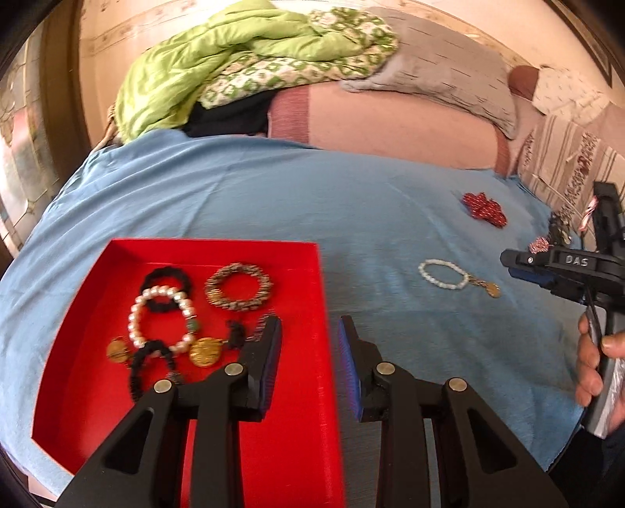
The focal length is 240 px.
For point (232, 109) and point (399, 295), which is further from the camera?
point (232, 109)

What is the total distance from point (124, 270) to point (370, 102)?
633 mm

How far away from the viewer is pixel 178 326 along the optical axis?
18.0 centimetres

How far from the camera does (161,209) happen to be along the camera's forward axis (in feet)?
0.995

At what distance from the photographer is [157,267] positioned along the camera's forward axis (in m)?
0.223

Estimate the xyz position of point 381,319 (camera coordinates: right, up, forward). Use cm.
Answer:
(6.5, -5.4, 20.9)

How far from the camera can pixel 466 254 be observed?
290 millimetres

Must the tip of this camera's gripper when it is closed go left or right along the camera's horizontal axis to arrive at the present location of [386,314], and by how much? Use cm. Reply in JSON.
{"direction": "right", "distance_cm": 7.1}

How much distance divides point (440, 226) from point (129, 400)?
17.10 inches

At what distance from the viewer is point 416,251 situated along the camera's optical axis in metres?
0.285

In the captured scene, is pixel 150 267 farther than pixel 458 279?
No

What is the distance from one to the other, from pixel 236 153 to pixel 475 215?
500mm

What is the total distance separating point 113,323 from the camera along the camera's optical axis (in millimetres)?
166

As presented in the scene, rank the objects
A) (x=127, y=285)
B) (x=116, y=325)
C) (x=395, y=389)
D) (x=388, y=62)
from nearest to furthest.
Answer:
(x=395, y=389) → (x=116, y=325) → (x=127, y=285) → (x=388, y=62)

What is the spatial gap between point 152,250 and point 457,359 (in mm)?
321

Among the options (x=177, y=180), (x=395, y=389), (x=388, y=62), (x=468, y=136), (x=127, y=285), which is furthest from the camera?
(x=468, y=136)

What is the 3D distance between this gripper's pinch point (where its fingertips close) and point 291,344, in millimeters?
63

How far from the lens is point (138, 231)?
0.867ft

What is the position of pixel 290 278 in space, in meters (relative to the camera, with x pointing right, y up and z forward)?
(-0.019, -0.017, 0.234)

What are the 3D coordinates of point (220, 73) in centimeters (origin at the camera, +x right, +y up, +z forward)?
(-24.6, 51.6, 47.3)

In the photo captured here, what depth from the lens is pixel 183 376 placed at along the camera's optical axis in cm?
14.8

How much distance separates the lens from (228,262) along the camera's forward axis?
0.763ft

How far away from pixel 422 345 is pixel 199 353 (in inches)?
7.42

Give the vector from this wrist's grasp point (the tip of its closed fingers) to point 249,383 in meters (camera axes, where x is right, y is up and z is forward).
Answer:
(-0.021, -0.008, -0.057)

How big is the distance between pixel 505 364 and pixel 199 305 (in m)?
0.306

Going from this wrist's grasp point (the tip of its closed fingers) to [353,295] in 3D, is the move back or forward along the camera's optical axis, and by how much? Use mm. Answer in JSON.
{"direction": "forward", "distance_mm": 99}

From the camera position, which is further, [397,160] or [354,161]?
[397,160]
